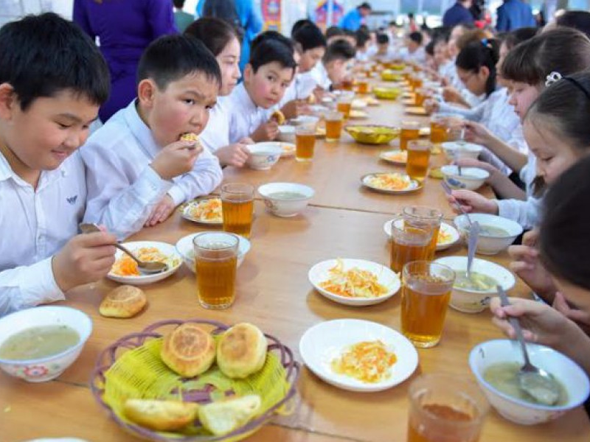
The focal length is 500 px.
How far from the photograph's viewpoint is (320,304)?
1281 millimetres

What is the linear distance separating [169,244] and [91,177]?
627 millimetres

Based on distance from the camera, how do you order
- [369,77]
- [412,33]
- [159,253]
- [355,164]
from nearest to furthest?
1. [159,253]
2. [355,164]
3. [369,77]
4. [412,33]

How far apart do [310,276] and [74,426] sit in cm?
70

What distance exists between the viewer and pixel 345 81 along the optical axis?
19.7ft

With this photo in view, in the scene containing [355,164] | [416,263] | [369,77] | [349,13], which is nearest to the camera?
[416,263]

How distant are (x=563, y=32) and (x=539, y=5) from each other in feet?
44.1

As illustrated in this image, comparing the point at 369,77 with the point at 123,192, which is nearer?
the point at 123,192

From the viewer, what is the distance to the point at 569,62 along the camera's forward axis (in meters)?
2.29

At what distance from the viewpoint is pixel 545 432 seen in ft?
2.94

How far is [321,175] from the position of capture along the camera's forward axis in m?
2.45

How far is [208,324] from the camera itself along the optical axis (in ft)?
3.55

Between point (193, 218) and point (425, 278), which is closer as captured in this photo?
point (425, 278)

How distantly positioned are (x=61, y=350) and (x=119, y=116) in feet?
4.74

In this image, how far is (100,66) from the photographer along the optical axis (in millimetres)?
1506

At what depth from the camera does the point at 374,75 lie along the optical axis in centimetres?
771

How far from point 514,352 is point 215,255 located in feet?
2.24

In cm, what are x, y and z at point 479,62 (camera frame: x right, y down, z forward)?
(160, -138, 441)

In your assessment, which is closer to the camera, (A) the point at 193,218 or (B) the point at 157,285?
(B) the point at 157,285

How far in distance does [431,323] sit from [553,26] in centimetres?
251

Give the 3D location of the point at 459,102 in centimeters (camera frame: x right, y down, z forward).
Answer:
(161, -116, 495)

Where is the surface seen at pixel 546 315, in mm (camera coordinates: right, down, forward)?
(552, 208, 1123)

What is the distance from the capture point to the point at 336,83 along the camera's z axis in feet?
19.6
